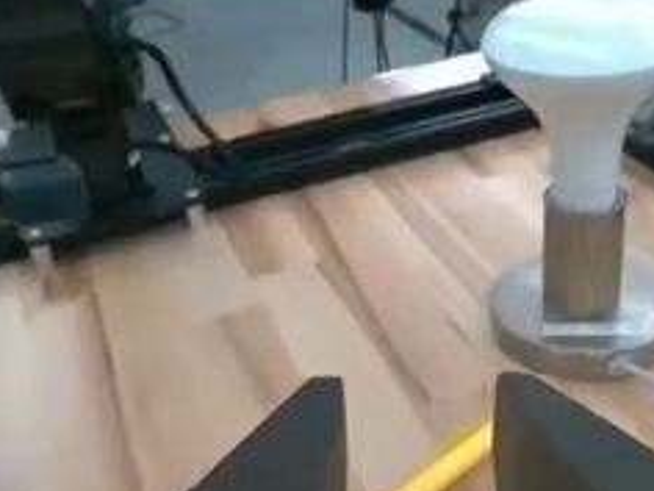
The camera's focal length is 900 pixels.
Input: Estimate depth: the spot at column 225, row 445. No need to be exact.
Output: About 434 mm
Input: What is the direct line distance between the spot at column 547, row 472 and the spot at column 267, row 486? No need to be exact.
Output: About 29 mm
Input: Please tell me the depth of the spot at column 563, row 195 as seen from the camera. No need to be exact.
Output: About 438 mm
